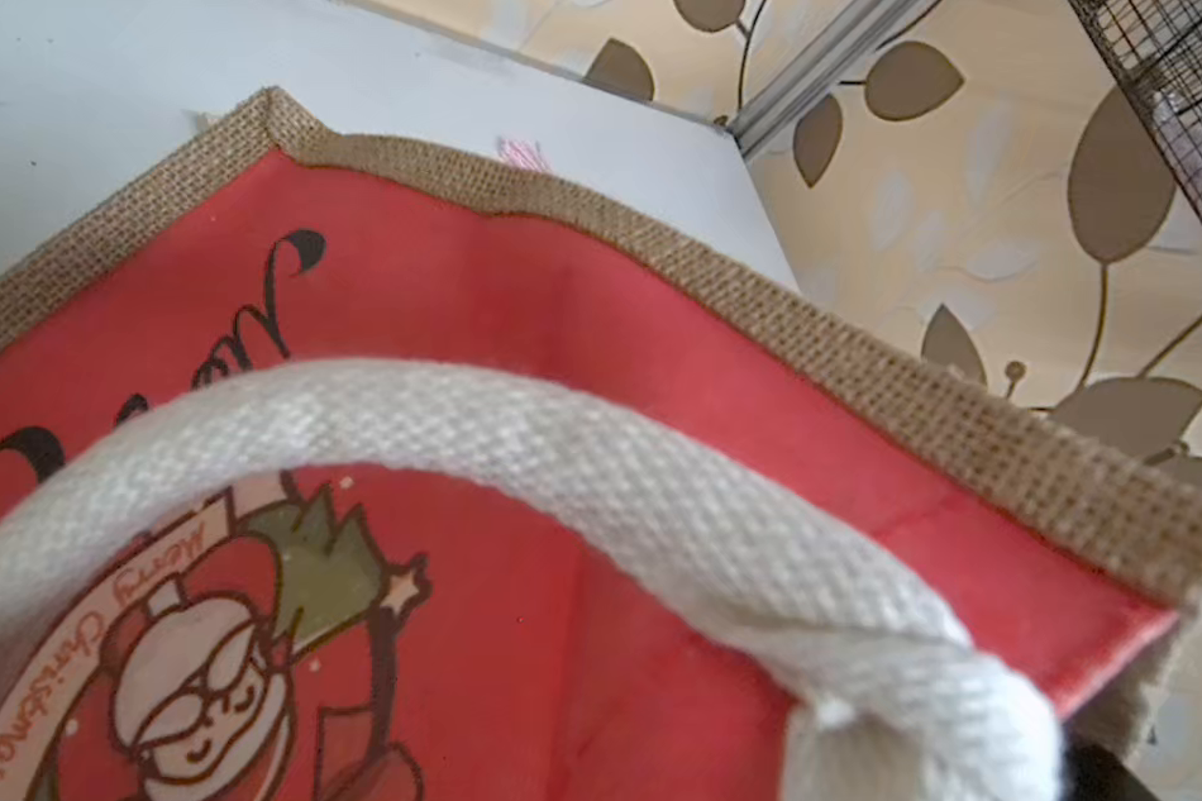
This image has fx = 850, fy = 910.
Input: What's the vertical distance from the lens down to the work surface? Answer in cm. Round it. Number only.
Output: 36
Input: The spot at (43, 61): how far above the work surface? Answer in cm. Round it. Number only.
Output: 0
